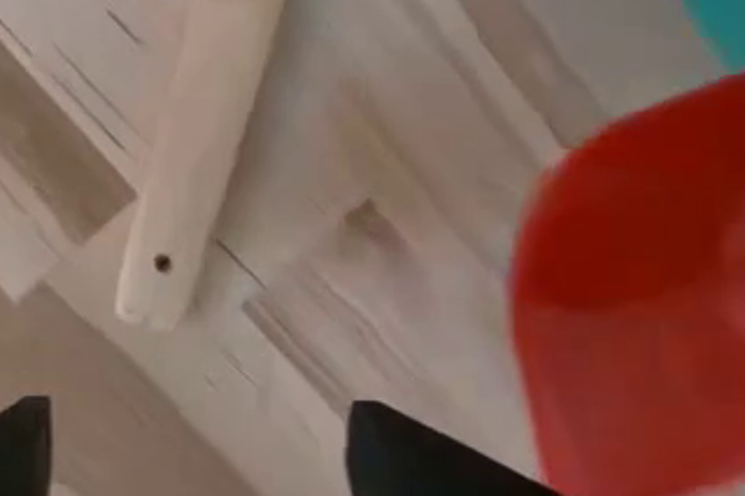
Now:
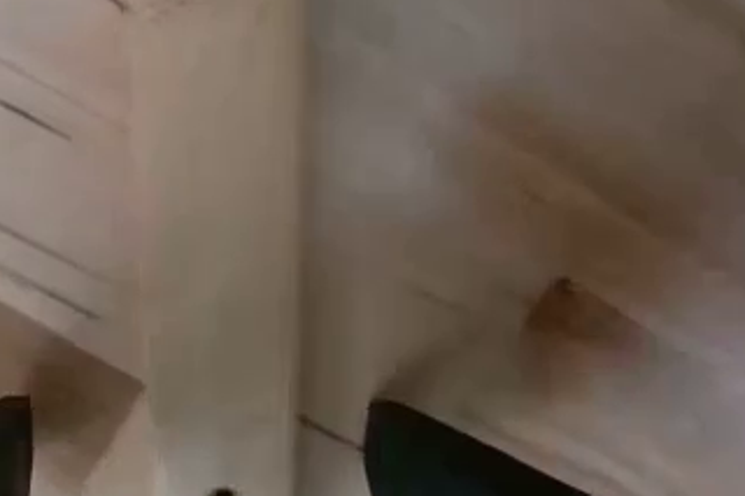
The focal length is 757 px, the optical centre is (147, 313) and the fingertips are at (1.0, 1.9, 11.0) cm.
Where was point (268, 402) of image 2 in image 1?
[202, 215]
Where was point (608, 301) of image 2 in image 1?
[388, 218]
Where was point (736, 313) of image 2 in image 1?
[446, 243]
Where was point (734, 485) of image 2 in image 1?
[426, 339]
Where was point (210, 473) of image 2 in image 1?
[161, 244]
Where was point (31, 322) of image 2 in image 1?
[89, 142]
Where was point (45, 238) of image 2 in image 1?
[111, 98]
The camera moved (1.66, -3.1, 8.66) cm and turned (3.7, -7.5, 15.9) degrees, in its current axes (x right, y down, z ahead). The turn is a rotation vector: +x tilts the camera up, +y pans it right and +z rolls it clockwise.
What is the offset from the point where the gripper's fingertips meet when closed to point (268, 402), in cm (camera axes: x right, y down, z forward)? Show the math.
Match in image 1: (202, 215)
Lens distortion: small
Without the rotation = (202, 215) rotated by (-3.7, 7.5, -15.9) degrees = (278, 237)
Disparity in y = 237 − 402 = -165 px
Pixels from centre = 237 − 313 = -76 px
Depth = (focal length × move down − pixels from centre × move ahead) ÷ disparity = (757 × (-3.1) − (-76) × 8.66) ÷ (-165) = (-2346.7 − (-658.16)) ÷ (-165) = -1688.54 ÷ (-165) = 10.2 cm
Right of the camera = (x − centre x) × depth ÷ focal length = (268 − 147) × 10.2 ÷ 757 = 1.6 cm
Down from the camera = (y − centre y) × depth ÷ focal length = (402 − 313) × 10.2 ÷ 757 = 1.2 cm
Offset = (right, down, depth) − fingertips = (1.6, 1.2, 10.2) − (1.0, 1.9, 11.0) = (0.6, -0.7, -0.8) cm
Would closing now pinch that exact spot? yes
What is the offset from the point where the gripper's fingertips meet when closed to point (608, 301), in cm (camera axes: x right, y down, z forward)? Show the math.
Match in image 1: (388, 218)
Lens distortion: small
Without the rotation = (388, 218) rotated by (-3.7, 7.5, -15.9) degrees = (468, 185)
Disparity in x = 468 − 608 = -140 px
Pixels from centre = 468 − 147 = 321 px
Depth = (focal length × move right − pixels from centre × move ahead) ÷ disparity = (757 × 1.66 − 321 × 8.66) ÷ (-140) = (1256.62 − 2779.86) ÷ (-140) = -1523.24 ÷ (-140) = 10.9 cm
Right of the camera = (x − centre x) × depth ÷ focal length = (608 − 147) × 10.9 ÷ 757 = 6.6 cm
Down from the camera = (y − centre y) × depth ÷ focal length = (301 − 313) × 10.9 ÷ 757 = -0.2 cm
Offset = (right, down, depth) − fingertips = (6.6, -0.2, 10.9) − (1.0, 1.9, 11.0) = (5.6, -2.1, -0.1) cm
Would closing now pinch that exact spot? no
